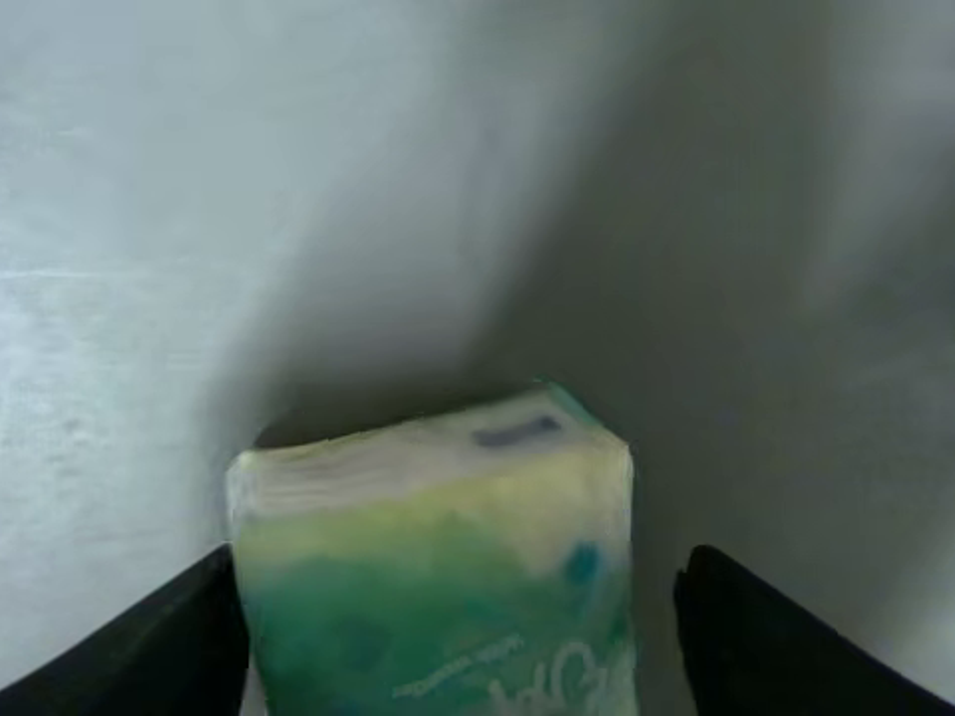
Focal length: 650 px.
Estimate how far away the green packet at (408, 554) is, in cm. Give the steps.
Actual size ~ 4.8 cm
Edge pixels: (234, 557), (626, 551)
Size in the image = sqrt((626 - 234)**2 + (557 - 551)**2) = 392 px
Depth = focal length * actual size / size in the image = 650 * 4.8 / 392 = 8.0 cm
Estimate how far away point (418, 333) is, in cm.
10.1
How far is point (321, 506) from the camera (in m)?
0.08
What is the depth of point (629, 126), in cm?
10.3
